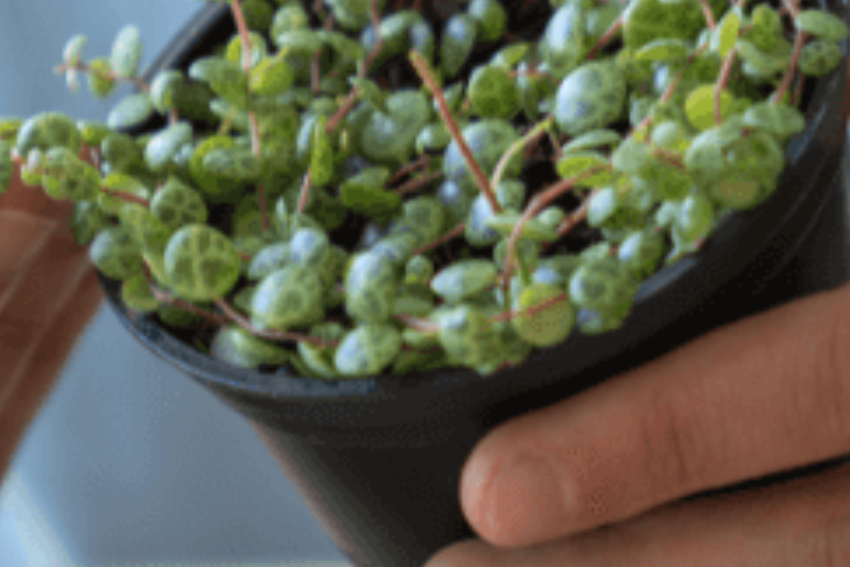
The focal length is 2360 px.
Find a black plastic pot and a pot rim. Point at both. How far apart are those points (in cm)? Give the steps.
Black plastic pot: pixel (449, 411), depth ≈ 28.5 cm
Pot rim: pixel (652, 292), depth ≈ 27.7 cm
Difference in the image plane ≈ 2.8 cm
Depth difference = 28.5 - 27.7 = 0.8 cm
Straight-line distance = √(difference in the image plane² + depth difference²) = √(2.8² + 0.8²) = 2.9 cm
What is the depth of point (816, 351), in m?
0.289
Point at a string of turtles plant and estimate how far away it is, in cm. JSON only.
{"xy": [452, 89], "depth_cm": 32.6}
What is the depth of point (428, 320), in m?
0.278
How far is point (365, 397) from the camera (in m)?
0.279
